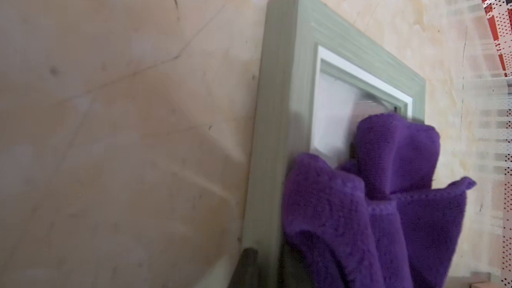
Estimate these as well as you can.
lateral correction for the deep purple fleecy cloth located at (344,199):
right
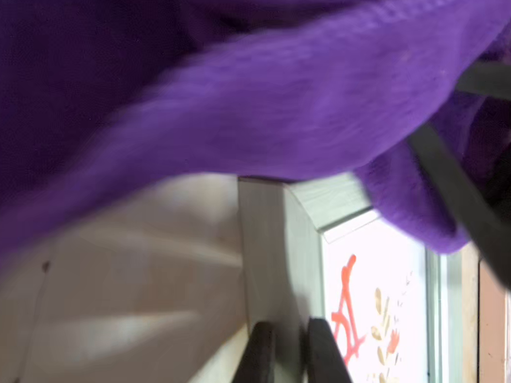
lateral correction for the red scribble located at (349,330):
right
